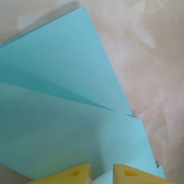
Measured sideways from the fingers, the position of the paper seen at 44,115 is 2.4 cm to the left.
